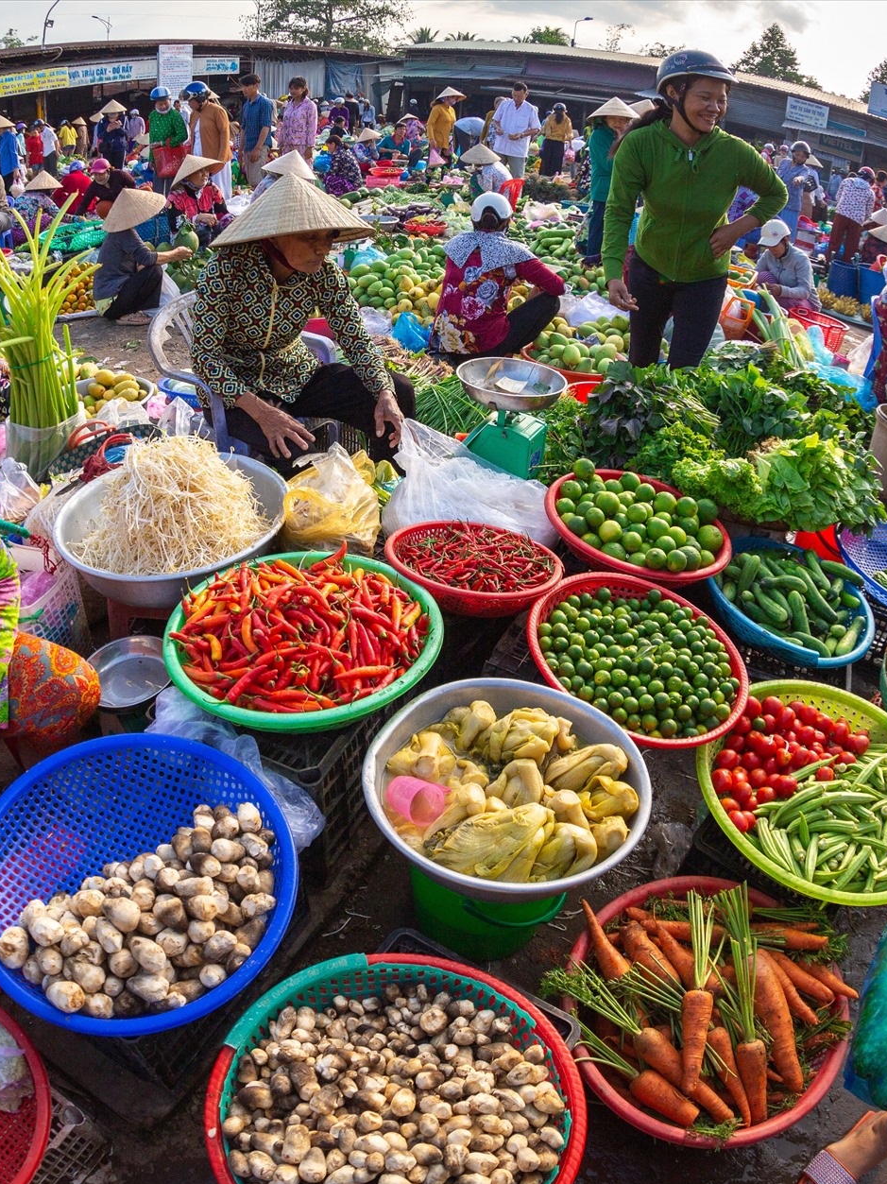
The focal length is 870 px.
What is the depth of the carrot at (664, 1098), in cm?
230.5
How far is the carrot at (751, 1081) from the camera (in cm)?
235.0
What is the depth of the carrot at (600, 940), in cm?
256.1
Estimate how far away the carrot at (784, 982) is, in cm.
257.2
